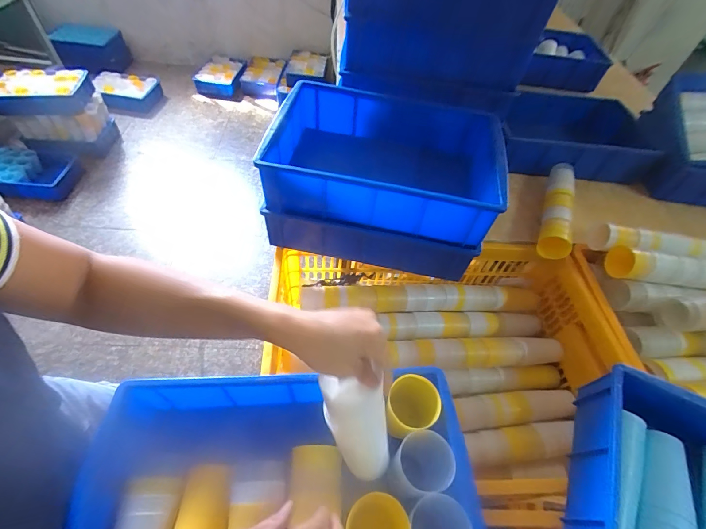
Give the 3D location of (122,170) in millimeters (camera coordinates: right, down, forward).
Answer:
(-1240, -506, 1829)

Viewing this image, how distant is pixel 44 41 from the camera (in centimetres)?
199.3

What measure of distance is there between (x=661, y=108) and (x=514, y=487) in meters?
0.971

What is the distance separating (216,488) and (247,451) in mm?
51

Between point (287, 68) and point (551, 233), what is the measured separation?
7.561 feet

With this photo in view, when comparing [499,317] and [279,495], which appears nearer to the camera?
[279,495]

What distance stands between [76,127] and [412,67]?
1.827 meters

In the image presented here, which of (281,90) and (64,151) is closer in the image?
(64,151)

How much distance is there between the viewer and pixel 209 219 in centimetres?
203.0

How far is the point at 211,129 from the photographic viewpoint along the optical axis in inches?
86.36

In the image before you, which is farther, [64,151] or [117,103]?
[117,103]

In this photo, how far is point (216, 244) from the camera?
1986 mm

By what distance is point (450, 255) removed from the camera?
1.949 ft

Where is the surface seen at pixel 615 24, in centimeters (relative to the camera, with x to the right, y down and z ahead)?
(144.9, -132.4, 187.7)

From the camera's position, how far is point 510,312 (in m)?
0.827

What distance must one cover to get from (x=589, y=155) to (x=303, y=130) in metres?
0.670

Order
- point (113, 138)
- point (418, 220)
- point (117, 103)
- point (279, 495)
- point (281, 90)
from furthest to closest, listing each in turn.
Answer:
point (281, 90)
point (117, 103)
point (113, 138)
point (418, 220)
point (279, 495)

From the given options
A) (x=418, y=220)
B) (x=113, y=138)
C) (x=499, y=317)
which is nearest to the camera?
(x=418, y=220)

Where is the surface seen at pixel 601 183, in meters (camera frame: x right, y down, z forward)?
(0.649, -0.211, 0.889)

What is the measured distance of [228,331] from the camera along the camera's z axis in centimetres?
32.4

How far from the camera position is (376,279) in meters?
0.797

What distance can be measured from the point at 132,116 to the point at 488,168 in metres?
2.210

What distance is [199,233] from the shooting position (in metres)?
2.029
